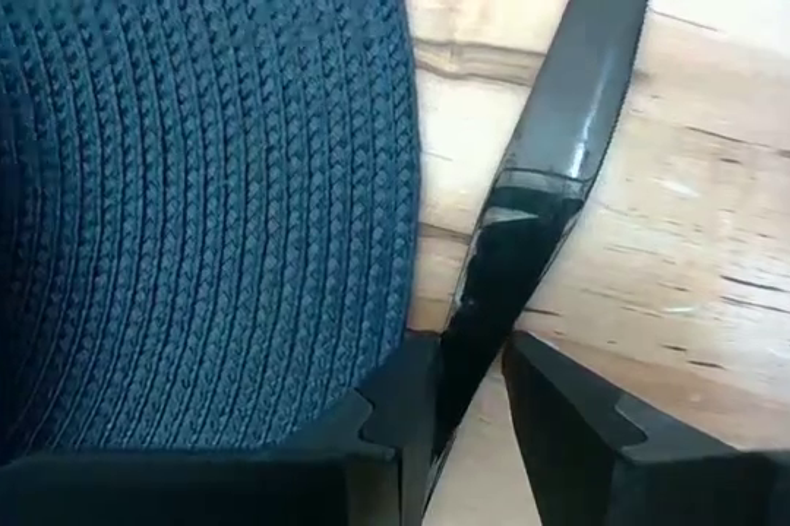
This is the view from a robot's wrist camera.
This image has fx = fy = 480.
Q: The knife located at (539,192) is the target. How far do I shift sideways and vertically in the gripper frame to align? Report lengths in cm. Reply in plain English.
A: The in-plane displacement from the gripper axis to the knife located at (539,192) amounts to 1.5 cm to the right and 3.4 cm up.
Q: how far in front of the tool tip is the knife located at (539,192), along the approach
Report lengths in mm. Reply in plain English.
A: To be level with the knife located at (539,192), the gripper must still advance 7 mm.
